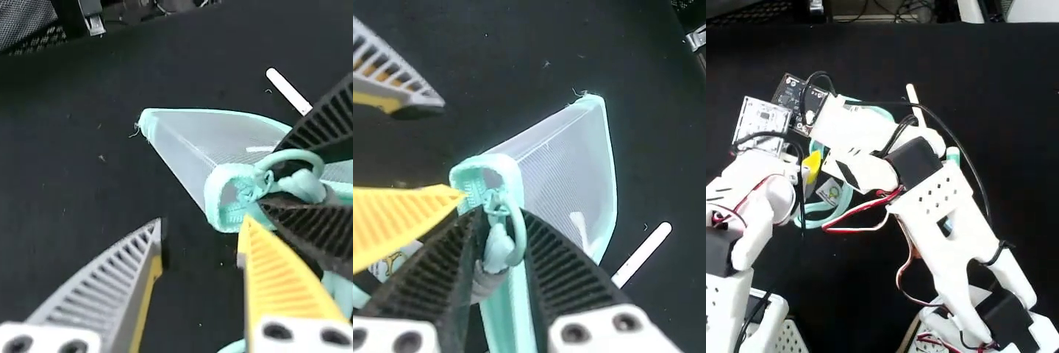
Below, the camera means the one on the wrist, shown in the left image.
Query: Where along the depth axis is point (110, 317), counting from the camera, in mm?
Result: 84 mm or so.
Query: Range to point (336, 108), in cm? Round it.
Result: Somewhere near 12 cm.
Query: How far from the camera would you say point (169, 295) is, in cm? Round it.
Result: Somewhere near 27 cm.
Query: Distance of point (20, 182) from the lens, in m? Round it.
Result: Somewhere near 0.33 m.
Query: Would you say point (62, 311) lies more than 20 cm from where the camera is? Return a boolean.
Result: False
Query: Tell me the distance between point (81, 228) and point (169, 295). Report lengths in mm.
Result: Roughly 100 mm in a straight line.
